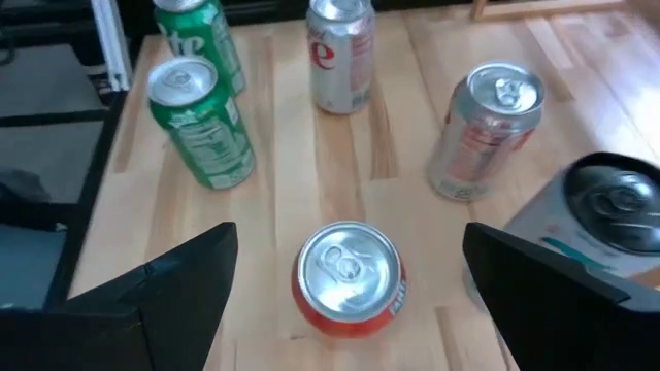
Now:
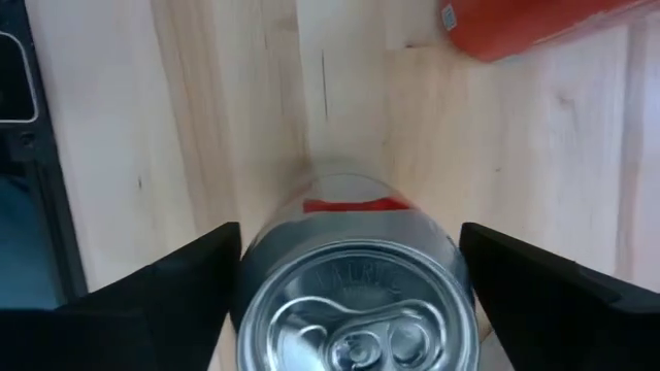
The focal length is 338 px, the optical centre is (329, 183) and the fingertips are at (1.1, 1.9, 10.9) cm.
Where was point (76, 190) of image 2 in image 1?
out of view
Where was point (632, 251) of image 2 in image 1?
out of view
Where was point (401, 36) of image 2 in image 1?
[288, 329]
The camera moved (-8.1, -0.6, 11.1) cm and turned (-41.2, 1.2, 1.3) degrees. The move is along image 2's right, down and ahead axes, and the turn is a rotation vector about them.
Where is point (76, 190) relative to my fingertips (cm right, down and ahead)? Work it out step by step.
In image 1: out of view, so can't triangulate
Depth ≈ 19.1 cm
Right of the camera ≈ -14.5 cm
Down from the camera ≈ 0.4 cm
From the fingertips = (right, down, depth) − fingertips = (-14.5, 0.4, 19.1) − (1.1, 1.9, 10.9) = (-15.6, -1.5, 8.2) cm
Between the fingers? no
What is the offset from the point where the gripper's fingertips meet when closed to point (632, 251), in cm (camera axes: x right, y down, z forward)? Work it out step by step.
In image 1: out of view, so can't triangulate
Depth ≈ 19.9 cm
Right of the camera ≈ 18.2 cm
Down from the camera ≈ 4.1 cm
From the fingertips = (right, down, depth) − fingertips = (18.2, 4.1, 19.9) − (1.1, 1.9, 10.9) = (17.1, 2.2, 9.0) cm
Between the fingers? no
